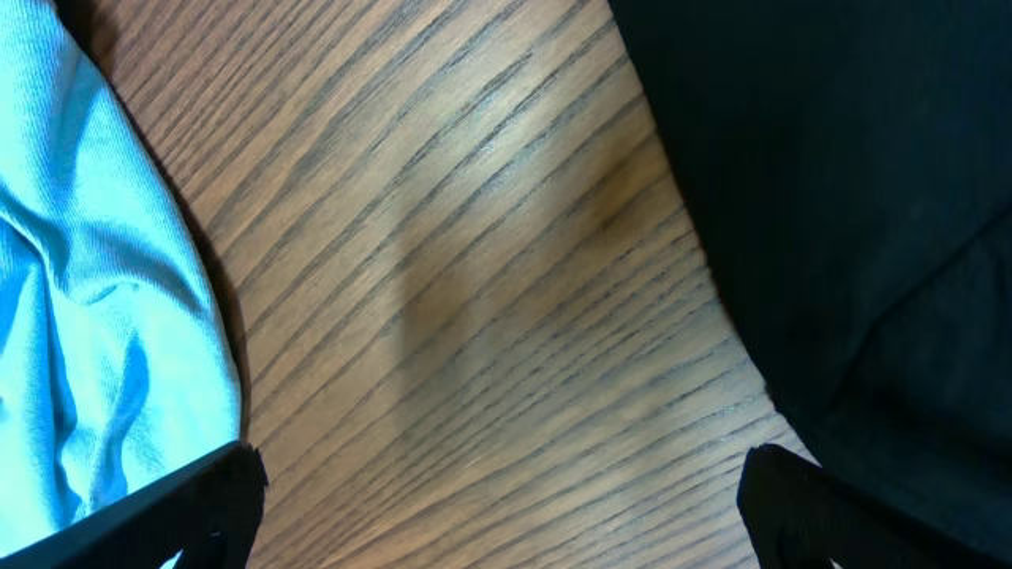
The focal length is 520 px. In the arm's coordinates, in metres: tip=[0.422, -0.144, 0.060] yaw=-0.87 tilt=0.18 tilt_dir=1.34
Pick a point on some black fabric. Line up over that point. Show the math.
Black fabric: pixel (830, 101)
Where the gripper would land: (525, 335)
Gap right in the picture ~ 0.076 m
Gap up in the picture ~ 0.068 m
Picture right, in the arm's axes = (cos(yaw), sin(yaw)) = (cos(-0.87), sin(-0.87)) = (0.645, -0.764)
Picture up, in the arm's axes = (-sin(yaw), cos(yaw)) = (0.764, 0.645)
Move = gap right * picture right + gap up * picture up = 0.076 * (0.645, -0.764) + 0.068 * (0.764, 0.645) = (0.101, -0.014) m
Goal = tip + move = (0.422, -0.144) + (0.101, -0.014) = (0.523, -0.158) m
Distance to move = sqrt(0.101**2 + (-0.014)**2) = 0.102 m
Lined up already (within 0.02 m)? 0.102 >= 0.02, so no
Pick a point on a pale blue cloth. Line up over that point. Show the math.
Pale blue cloth: pixel (117, 370)
Where the gripper would land: (525, 335)
Gap right in the picture ~ -0.146 m
Gap up in the picture ~ -0.022 m
Picture right, in the arm's axes = (cos(yaw), sin(yaw)) = (cos(-0.87), sin(-0.87)) = (0.645, -0.764)
Picture up, in the arm's axes = (-sin(yaw), cos(yaw)) = (0.764, 0.645)
Move = gap right * picture right + gap up * picture up = -0.146 * (0.645, -0.764) + (-0.022) * (0.764, 0.645) = (-0.111, 0.097) m
Goal = tip + move = (0.422, -0.144) + (-0.111, 0.097) = (0.311, -0.047) m
Distance to move = sqrt((-0.111)**2 + 0.097**2) = 0.147 m
Lined up already (within 0.02 m)? 0.147 >= 0.02, so no
